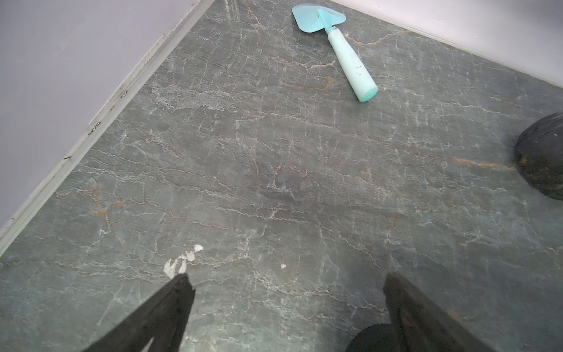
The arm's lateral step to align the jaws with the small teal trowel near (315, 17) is 5 centimetres to the right.
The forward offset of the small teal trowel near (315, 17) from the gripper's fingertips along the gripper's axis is 29 centimetres.
